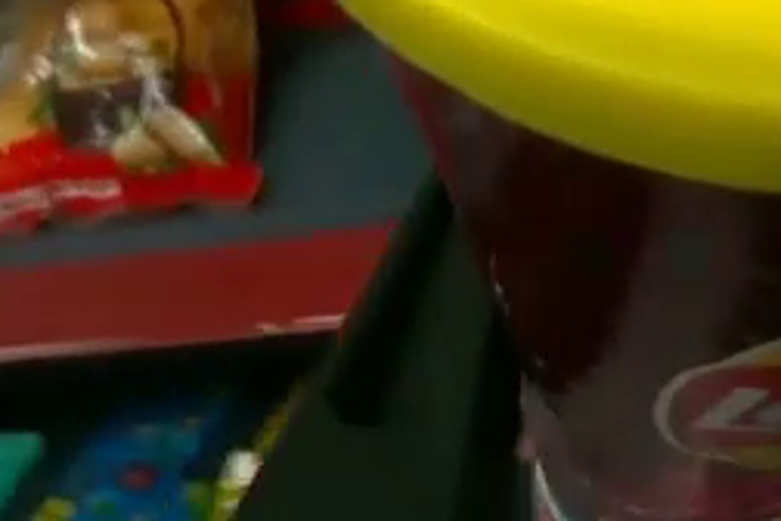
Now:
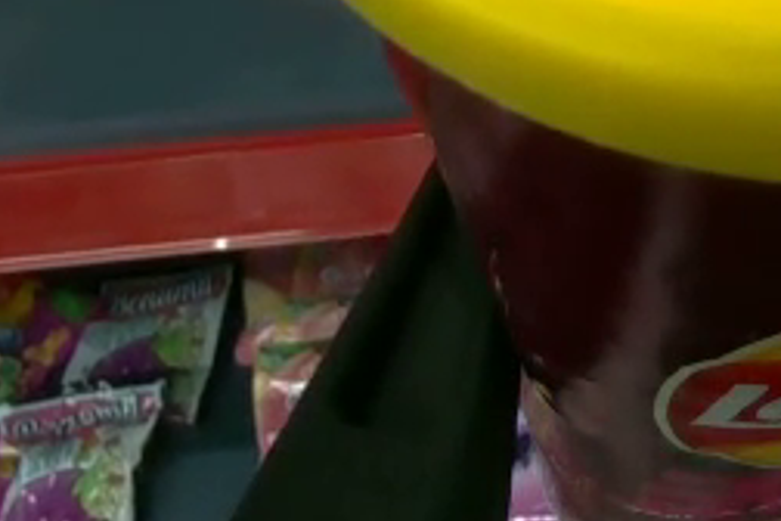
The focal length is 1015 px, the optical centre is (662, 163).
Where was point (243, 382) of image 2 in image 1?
[528, 474]
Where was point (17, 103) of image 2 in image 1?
[365, 184]
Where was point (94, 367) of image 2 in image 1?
hidden
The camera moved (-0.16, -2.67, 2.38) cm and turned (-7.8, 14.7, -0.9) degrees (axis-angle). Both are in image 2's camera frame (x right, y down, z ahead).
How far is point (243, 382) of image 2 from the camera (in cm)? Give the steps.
Same point in image 1: (528, 474)
Lens distortion: small
With the camera's turn undone = (528, 474) rotated by (7.8, -14.7, 0.9) degrees = (252, 339)
Disparity in y = 339 − 382 = -43 px
Pixels from centre = 339 − 163 = 176 px
Depth = (focal length × move down − pixels from centre × move ahead) / disparity = (1015 × (-2.67) − 176 × 2.38) / (-43) = (-2710.05 − 418.88) / (-43) = -3128.93 / (-43) = 72.8 cm
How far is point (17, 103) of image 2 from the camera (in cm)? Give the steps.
Same point in image 1: (365, 184)
Lens distortion: too large to triangulate
Depth by eye ≈ 34.1 cm
